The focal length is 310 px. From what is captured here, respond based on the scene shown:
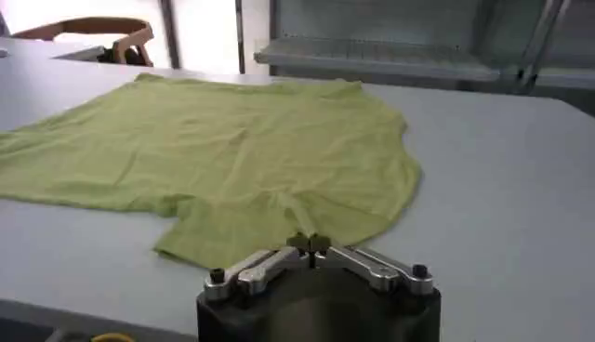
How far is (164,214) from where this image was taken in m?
0.293
